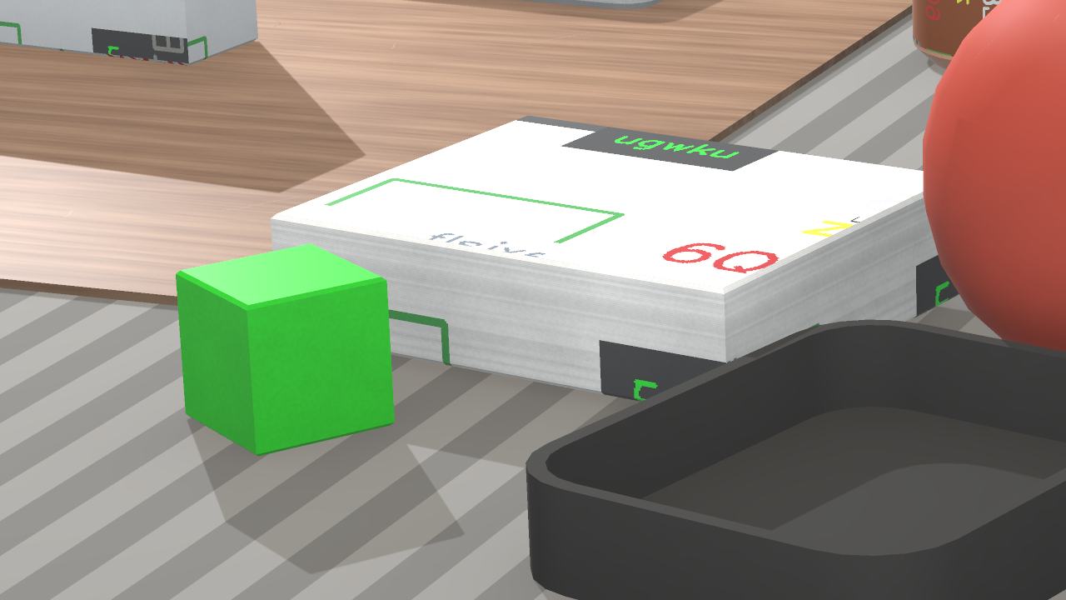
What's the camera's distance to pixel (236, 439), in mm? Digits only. 705
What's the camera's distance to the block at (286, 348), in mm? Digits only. 697
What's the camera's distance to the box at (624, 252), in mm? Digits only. 720
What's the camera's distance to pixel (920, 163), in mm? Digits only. 868
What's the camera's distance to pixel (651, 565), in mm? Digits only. 616
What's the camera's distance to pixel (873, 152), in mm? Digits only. 879
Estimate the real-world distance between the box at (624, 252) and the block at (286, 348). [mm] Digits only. 67
